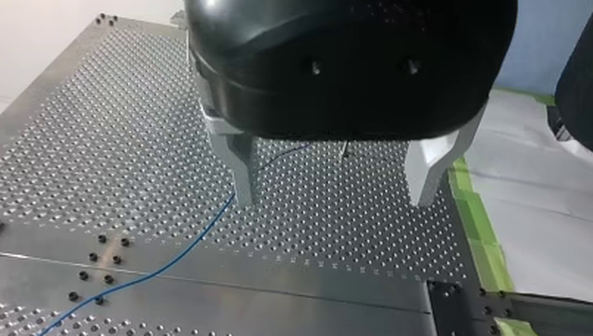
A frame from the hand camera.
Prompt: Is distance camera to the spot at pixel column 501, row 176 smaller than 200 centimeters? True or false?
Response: True.

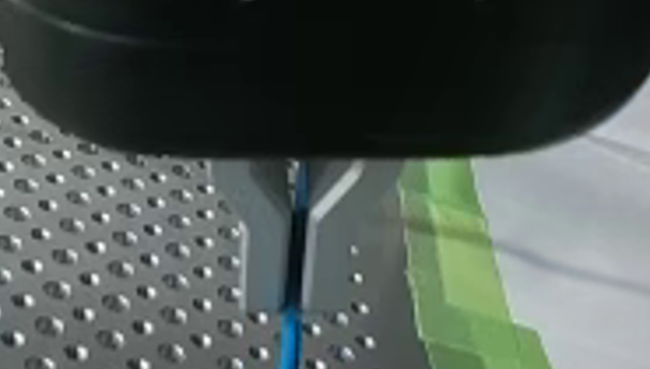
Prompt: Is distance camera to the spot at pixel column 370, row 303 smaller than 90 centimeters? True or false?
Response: True.

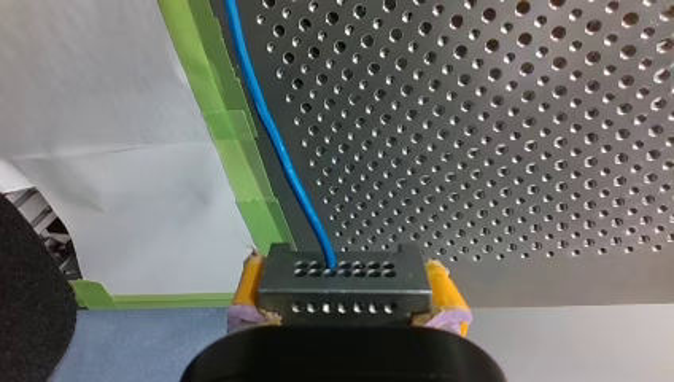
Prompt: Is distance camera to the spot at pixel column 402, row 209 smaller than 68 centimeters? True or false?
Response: True.

